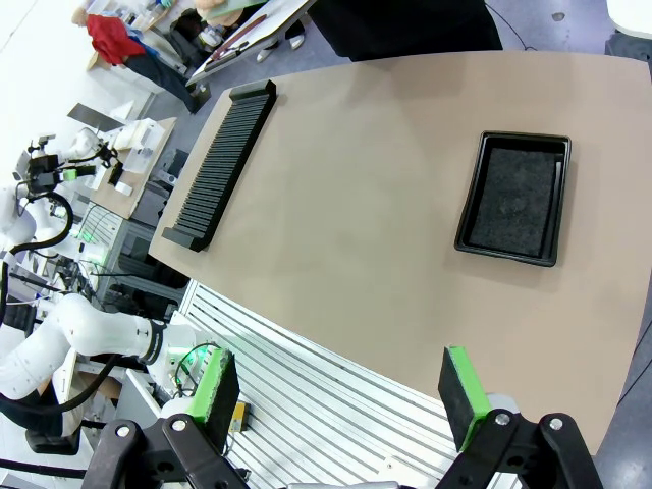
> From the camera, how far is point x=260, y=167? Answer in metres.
About 0.844 metres from the camera.
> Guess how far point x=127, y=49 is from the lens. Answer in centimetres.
Depth: 264.1 centimetres.
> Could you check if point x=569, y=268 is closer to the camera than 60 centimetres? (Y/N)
Y
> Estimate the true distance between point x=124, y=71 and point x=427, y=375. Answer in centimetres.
I'd say 556.7 centimetres.
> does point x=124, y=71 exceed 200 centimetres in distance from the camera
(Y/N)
Y
